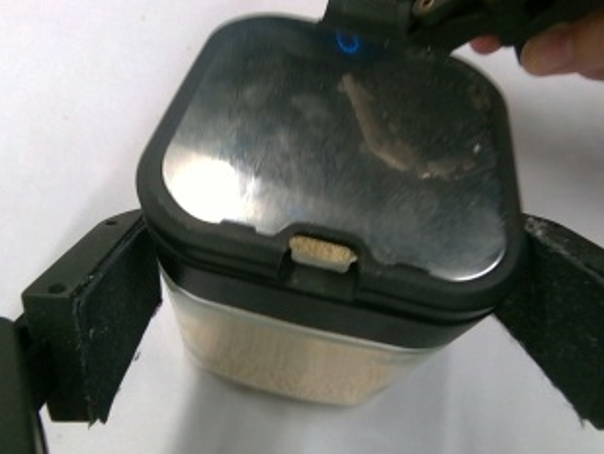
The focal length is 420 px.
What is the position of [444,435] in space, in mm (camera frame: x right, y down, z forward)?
(47, 69, 143)

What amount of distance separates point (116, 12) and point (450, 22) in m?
0.198

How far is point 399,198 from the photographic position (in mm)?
89

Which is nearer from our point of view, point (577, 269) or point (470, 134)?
point (577, 269)

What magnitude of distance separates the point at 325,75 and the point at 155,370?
10.9cm

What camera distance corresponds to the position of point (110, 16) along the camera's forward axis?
0.787ft

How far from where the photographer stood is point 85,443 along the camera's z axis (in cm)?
12.6

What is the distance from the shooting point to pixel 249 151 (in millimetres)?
90

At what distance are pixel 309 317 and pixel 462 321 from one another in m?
0.029

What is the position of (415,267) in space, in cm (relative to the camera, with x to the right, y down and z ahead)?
(2.1, 0.8, 8.1)

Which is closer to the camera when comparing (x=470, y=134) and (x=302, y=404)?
(x=470, y=134)

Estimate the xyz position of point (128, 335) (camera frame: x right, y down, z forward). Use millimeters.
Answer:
(-34, 21, 80)

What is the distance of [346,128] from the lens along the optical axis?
96 millimetres

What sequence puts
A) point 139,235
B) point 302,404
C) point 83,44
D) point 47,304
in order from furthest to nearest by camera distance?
point 83,44
point 302,404
point 139,235
point 47,304

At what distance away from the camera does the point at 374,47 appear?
11.1cm

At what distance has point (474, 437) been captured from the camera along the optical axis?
0.471ft

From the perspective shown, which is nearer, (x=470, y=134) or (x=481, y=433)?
(x=470, y=134)

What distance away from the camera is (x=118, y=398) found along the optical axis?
13.5cm

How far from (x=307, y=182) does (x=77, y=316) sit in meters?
0.049

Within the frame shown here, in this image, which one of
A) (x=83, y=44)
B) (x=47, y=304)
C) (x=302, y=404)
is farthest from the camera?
(x=83, y=44)

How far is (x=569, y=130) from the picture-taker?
0.232 metres

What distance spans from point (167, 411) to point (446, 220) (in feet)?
0.349
